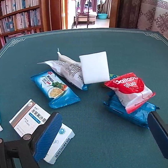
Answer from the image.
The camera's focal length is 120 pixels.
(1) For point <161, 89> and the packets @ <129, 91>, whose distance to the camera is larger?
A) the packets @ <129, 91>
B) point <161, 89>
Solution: B
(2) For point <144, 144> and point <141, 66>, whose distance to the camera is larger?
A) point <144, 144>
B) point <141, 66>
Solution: B
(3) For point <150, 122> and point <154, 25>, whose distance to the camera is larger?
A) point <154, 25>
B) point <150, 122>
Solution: A
